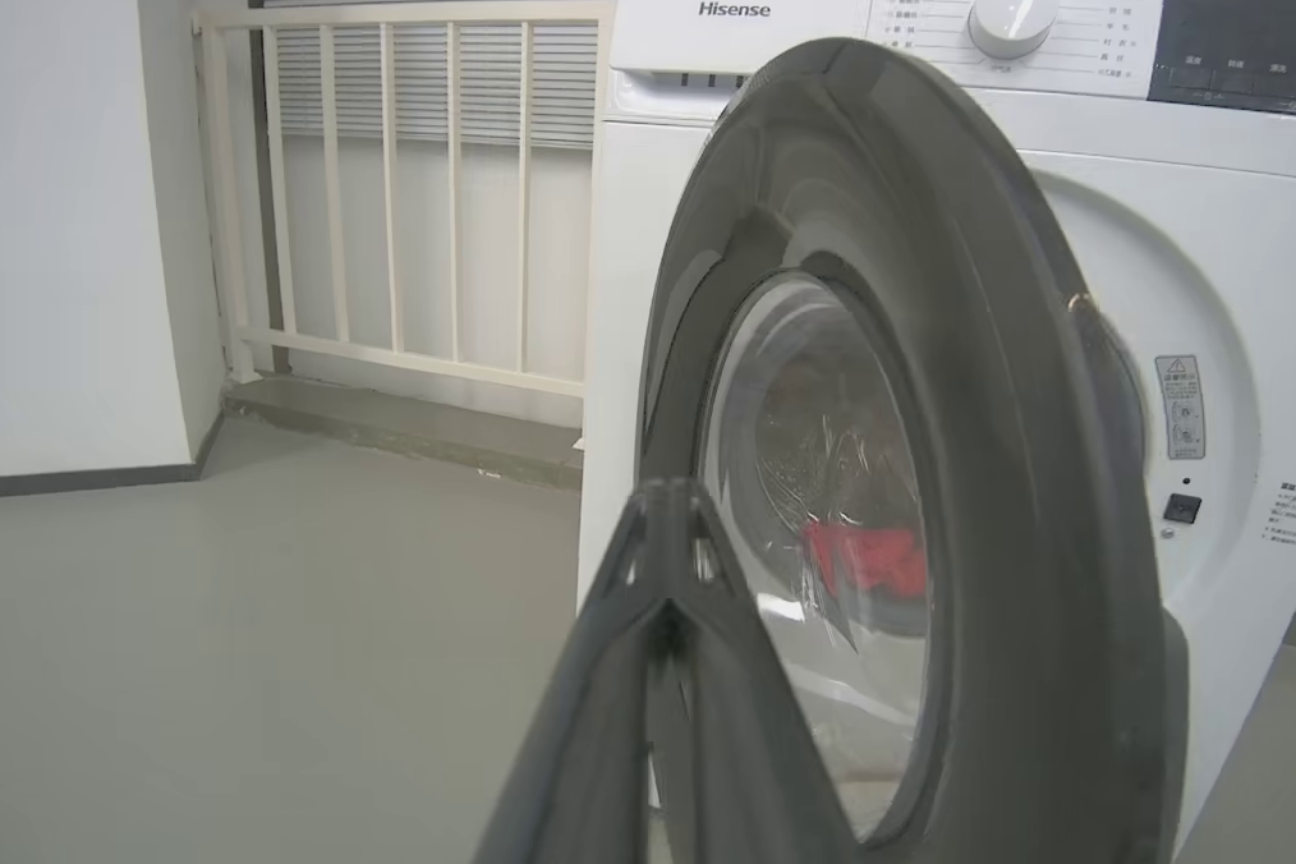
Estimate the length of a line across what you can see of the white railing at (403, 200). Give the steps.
True span ≈ 86.5 cm
Edges: (403, 4), (403, 368)
Span in the image = 368 - 4 = 364 px
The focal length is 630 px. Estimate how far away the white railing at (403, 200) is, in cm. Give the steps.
Distance = focal length · true span / span in the image = 630 · 86.5 / 364 = 149.7 cm
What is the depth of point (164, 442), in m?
1.44
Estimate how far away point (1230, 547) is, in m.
0.47
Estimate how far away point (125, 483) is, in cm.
141.9
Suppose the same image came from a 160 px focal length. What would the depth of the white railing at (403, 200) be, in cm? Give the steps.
Distance = focal length · true span / span in the image = 160 · 86.5 / 364 = 38.0 cm
